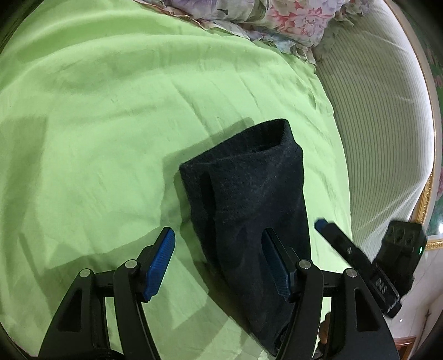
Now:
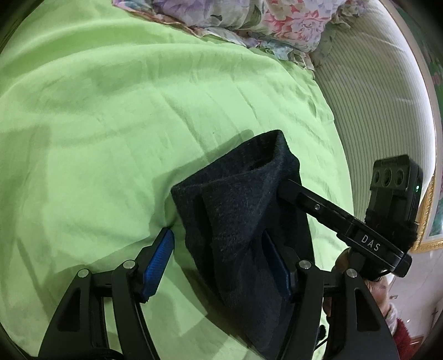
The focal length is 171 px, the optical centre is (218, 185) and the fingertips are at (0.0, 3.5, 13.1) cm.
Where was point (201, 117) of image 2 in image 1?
[206, 102]
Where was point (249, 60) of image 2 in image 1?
[252, 52]
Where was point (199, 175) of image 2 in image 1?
[204, 156]
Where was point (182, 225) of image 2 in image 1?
[188, 201]
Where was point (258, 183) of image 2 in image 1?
[262, 165]
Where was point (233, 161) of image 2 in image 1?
[237, 144]
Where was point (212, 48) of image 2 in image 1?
[218, 40]
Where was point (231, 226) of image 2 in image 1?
[234, 201]
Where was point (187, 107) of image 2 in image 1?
[193, 93]
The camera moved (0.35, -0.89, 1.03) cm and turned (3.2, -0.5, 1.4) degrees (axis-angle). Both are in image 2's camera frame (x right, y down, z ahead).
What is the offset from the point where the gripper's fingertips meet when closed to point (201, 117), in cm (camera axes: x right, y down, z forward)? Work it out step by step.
Same point in image 1: (206, 102)
Lens distortion: small
With the camera's turn undone = (206, 102) rotated by (-3.2, 0.5, -1.4) degrees = (206, 114)
Shift in x = 206 − 201 = 5 px, too small to triangulate
Depth ≈ 13.3 cm
Right of the camera ≈ -1.4 cm
Down from the camera ≈ -5.6 cm
From the fingertips = (right, down, depth) − fingertips = (-1.4, -5.6, 13.3) − (0.0, 3.5, 13.1) = (-1.4, -9.1, 0.2) cm
Between the fingers? no
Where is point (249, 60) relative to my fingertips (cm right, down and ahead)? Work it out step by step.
Same point in image 1: (252, 52)
Lens distortion: too large to triangulate
Depth ≈ 16.4 cm
Right of the camera ≈ 3.8 cm
Down from the camera ≈ -15.2 cm
From the fingertips = (right, down, depth) − fingertips = (3.8, -15.2, 16.4) − (0.0, 3.5, 13.1) = (3.8, -18.7, 3.3) cm
Between the fingers? no
